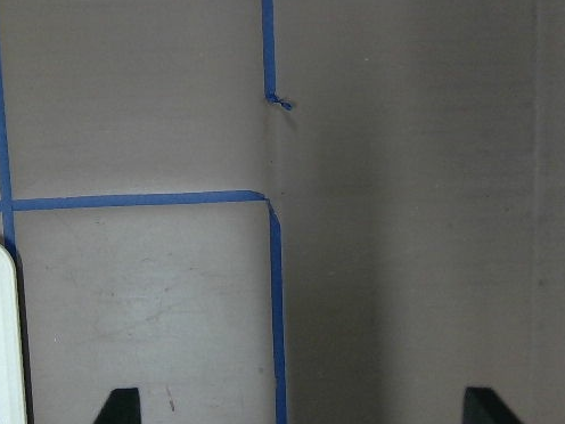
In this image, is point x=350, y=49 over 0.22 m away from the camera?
yep

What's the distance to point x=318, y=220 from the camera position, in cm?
Depth: 48.1 cm.

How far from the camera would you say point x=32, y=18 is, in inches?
That's 17.8 in.

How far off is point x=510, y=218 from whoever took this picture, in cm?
The camera is 48.9 cm from point x=510, y=218.

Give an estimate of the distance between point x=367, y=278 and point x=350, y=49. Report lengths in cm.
20.6 cm or so.

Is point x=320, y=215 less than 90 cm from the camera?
yep

